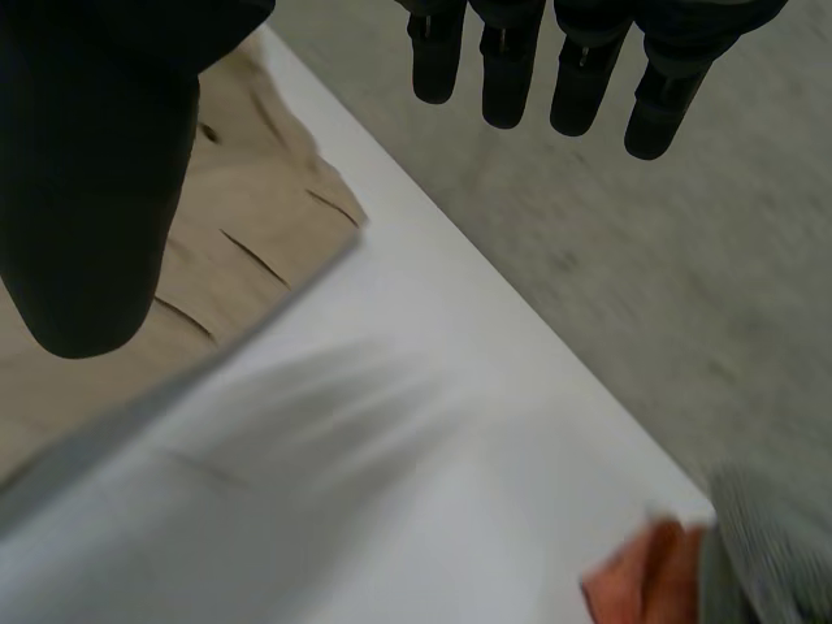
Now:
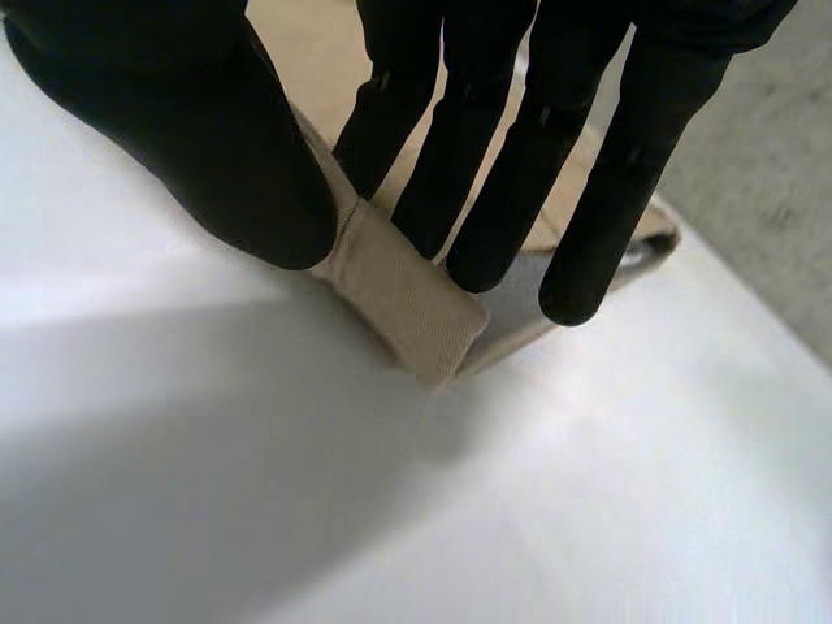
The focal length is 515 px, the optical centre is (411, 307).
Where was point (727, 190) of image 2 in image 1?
[524, 237]
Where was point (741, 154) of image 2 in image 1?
[532, 205]
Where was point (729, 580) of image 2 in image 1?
out of view
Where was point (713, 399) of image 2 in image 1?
[468, 456]
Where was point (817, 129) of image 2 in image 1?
[585, 187]
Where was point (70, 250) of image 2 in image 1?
out of view
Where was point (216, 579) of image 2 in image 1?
out of view
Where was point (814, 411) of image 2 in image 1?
[580, 440]
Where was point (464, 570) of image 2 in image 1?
out of view
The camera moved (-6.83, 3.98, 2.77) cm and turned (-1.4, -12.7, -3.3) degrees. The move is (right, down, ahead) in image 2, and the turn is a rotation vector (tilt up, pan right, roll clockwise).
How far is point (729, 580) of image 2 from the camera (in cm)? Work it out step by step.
In image 1: out of view, so can't triangulate
Estimated depth ≈ 19.5 cm
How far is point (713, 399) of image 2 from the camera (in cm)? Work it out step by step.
In image 1: (468, 456)
Lens distortion: small
Corrected for the turn = (468, 456) rotated by (1.4, 12.7, 3.3) degrees = (579, 456)
Parallax in x = 579 − 713 = -134 px
Pixels from centre = 579 − 411 = 168 px
Depth = (focal length × move right − pixels from centre × move ahead) ÷ parallax = (515 × (-6.83) − 168 × 2.77) ÷ (-134) = (-3517.45 − 465.36) ÷ (-134) = -3982.81 ÷ (-134) = 29.7 cm
